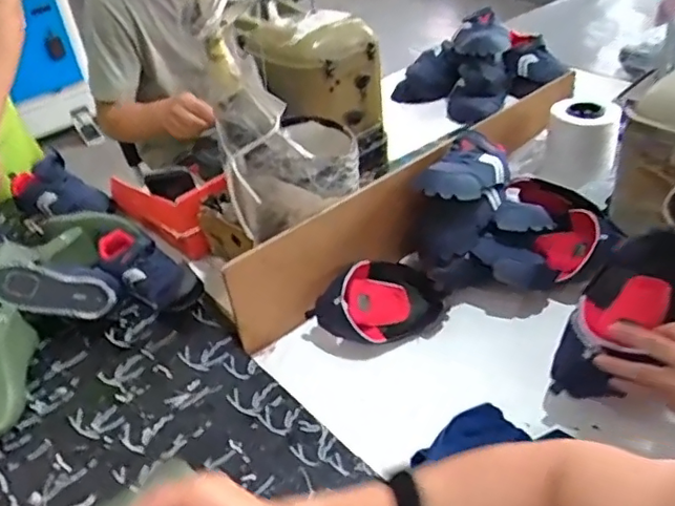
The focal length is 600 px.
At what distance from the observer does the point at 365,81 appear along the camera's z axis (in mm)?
1110

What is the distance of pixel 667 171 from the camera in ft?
2.77

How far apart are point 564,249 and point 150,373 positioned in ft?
2.22

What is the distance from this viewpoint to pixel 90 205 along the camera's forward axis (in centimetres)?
117.9

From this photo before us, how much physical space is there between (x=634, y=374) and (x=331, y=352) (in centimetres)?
40.2

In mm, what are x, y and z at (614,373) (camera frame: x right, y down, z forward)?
(311, 135, 681)

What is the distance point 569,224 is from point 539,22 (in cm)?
146.2

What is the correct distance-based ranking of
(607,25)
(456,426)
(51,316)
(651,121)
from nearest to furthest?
(456,426)
(651,121)
(51,316)
(607,25)

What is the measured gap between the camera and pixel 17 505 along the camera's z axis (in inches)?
27.66

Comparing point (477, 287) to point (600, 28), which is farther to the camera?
point (600, 28)

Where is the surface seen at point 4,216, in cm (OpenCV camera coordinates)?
(-65.0, -7.1, 117.3)

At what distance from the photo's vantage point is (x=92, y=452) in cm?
74.2

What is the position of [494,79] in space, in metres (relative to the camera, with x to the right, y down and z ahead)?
(0.377, -0.416, 1.450)

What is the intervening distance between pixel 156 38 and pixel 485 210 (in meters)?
0.96

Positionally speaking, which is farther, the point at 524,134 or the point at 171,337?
the point at 524,134

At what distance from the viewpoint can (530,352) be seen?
0.90 meters

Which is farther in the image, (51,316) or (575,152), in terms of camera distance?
(575,152)

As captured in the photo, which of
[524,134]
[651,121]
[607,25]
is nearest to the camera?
[651,121]

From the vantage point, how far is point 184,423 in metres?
0.77

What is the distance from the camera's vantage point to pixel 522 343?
908mm

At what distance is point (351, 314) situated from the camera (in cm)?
88.2

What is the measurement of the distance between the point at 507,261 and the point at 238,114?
447 mm

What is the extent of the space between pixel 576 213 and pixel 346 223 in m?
0.36
